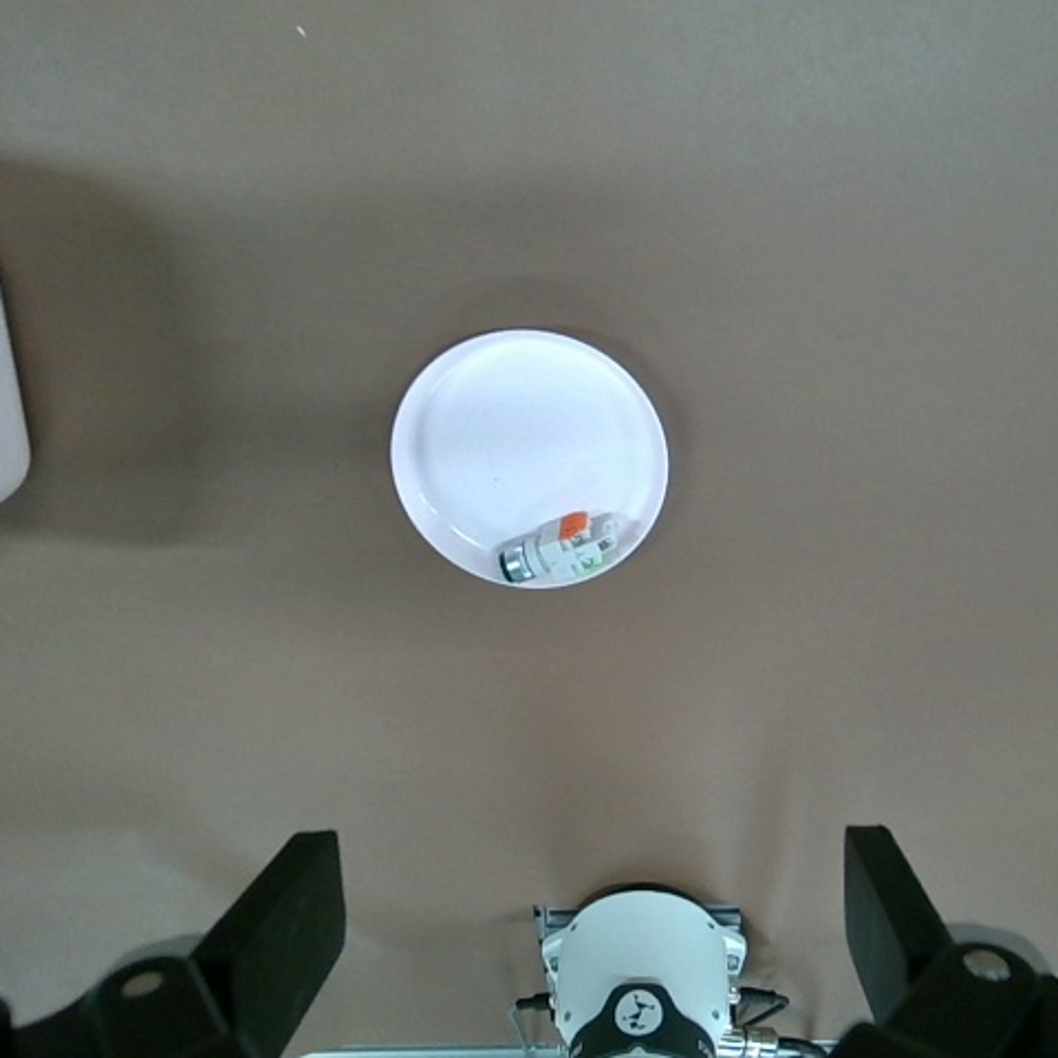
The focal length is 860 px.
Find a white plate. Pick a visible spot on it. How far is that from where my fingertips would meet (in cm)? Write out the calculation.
Where the fingertips would meet: at (594, 843), depth ≈ 16.4 cm
White plate: at (525, 428), depth ≈ 56.9 cm
Forward = object depth − fingertip depth = 56.9 − 16.4 = 40.5 cm
Right of the fingertips ≈ -7.3 cm
Down from the fingertips ≈ -12.9 cm
Total distance = √(forward² + right² + down²) = √(40.5² + (-7.3)² + (-12.9)²) = 43.1 cm
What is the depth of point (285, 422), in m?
0.574
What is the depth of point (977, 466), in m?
0.583
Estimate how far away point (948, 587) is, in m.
0.624
